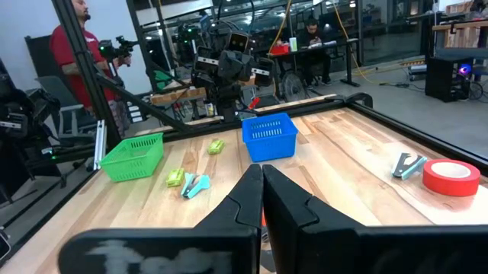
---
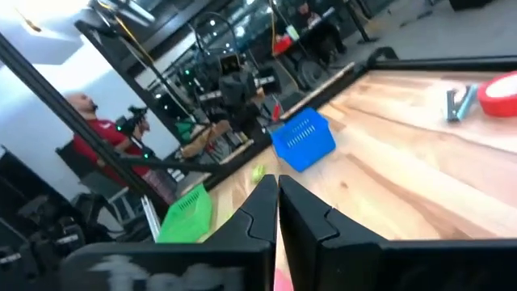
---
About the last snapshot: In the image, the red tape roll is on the right.
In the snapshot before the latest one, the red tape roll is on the right.
